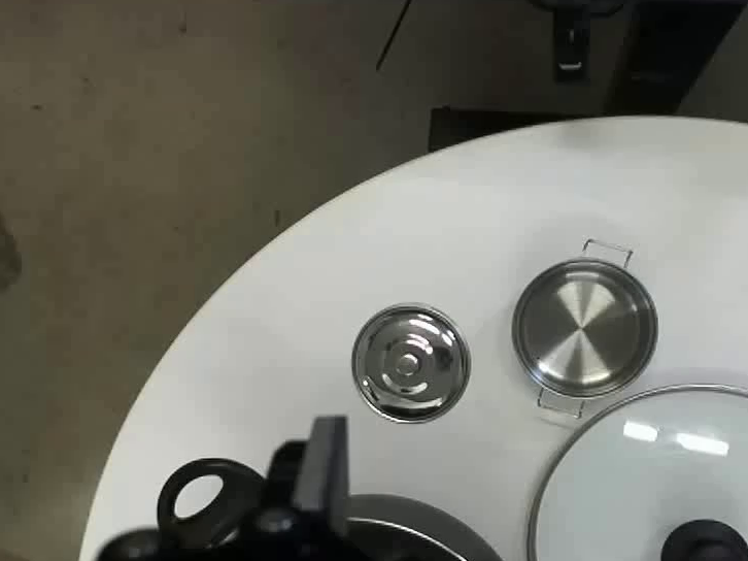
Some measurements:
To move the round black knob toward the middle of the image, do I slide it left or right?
left
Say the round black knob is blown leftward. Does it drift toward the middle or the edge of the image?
the middle
